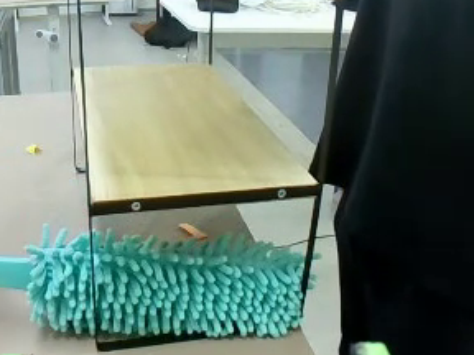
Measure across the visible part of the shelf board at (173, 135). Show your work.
Physical span ≈ 18.6 cm
Edge pixels: (88, 141), (269, 130)
Apparent span = √((269 − 88)² + (141 − 130)²) = 181 px
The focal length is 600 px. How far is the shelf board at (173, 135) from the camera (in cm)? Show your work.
Distance from the camera = focal length × physical span / apparent span = 600 × 18.6 / 181 = 61.7 cm
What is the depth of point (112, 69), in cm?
83.1
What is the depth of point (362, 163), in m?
0.696
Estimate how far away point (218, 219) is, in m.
0.745
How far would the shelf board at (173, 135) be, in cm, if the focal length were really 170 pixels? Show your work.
Distance from the camera = focal length × physical span / apparent span = 170 × 18.6 / 181 = 17.5 cm
